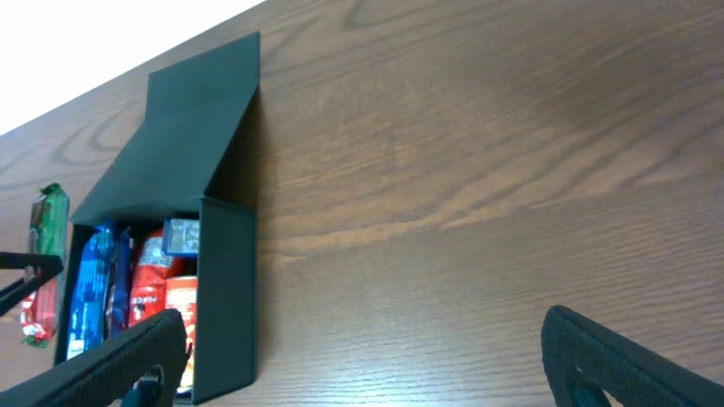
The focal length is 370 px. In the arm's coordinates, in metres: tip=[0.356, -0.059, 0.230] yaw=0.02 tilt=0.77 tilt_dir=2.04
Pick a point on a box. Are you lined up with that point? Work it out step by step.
Box: pixel (154, 187)
Where the gripper would land if lowered vertically: (469, 309)
Offset right in the image ≈ -0.308 m
Offset up in the image ≈ 0.120 m
Image right, in the arm's axes = (cos(yaw), sin(yaw)) = (cos(0.02), sin(0.02)) = (1.000, 0.020)
Image up, in the arm's axes = (-sin(yaw), cos(yaw)) = (-0.020, 1.000)
Move = offset right × image right + offset up × image up = -0.308 × (1.000, 0.020) + 0.120 × (-0.020, 1.000) = (-0.310, 0.114) m
Target = tip + move = (0.356, -0.059) + (-0.310, 0.114) = (0.046, 0.055) m
Length of the move = √((-0.310)² + 0.114²) = 0.330 m
Lined up (within 0.02 m)? 0.330 ≥ 0.02, so no
